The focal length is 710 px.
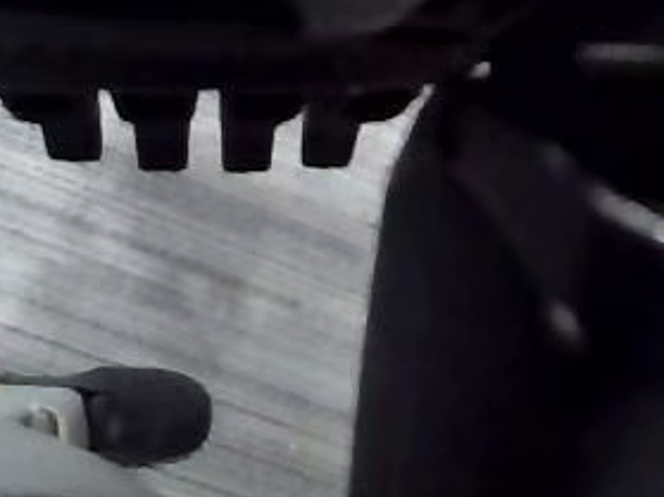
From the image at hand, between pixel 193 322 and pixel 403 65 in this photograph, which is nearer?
pixel 403 65

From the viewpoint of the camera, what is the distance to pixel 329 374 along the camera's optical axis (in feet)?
2.25

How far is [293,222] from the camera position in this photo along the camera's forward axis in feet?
2.23

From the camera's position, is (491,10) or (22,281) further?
(22,281)

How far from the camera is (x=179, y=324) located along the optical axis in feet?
2.08

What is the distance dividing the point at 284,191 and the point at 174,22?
62.1 centimetres

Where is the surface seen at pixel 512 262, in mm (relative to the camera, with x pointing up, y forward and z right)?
(-1, 68, 16)

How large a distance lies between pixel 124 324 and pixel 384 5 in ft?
1.95

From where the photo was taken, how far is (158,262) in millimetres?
628

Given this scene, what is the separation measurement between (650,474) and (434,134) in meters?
0.04

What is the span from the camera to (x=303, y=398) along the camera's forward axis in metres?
0.68

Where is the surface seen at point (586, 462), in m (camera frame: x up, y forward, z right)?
(-0.018, 0.067, 0.021)

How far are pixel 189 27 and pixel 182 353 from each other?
1.947 feet

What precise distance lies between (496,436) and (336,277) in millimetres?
623

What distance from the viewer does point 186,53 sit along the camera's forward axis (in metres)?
0.07

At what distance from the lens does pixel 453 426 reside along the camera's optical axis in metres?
0.08

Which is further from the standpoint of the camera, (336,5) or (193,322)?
(193,322)

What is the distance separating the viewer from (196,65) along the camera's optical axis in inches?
2.94

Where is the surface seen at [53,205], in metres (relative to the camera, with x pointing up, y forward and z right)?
(0.036, 0.596, -0.246)

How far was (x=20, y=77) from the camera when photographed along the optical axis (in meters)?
0.08
